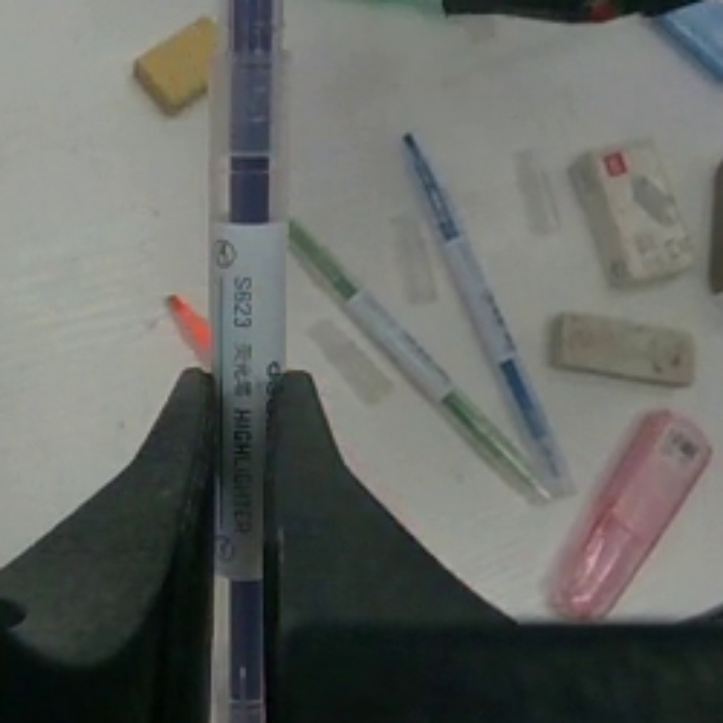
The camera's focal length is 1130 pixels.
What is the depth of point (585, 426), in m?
0.419
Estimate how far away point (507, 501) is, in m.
0.403
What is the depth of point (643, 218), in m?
0.430
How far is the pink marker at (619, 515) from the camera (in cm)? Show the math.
True size ≈ 2.7 cm
Edges: (595, 501), (660, 539)
Size in pixels = sqrt((660 - 595)^2 + (539 - 501)^2) = 75 px
Depth = focal length * true size / size in pixels = 1130 * 2.7 / 75 = 40.7 cm
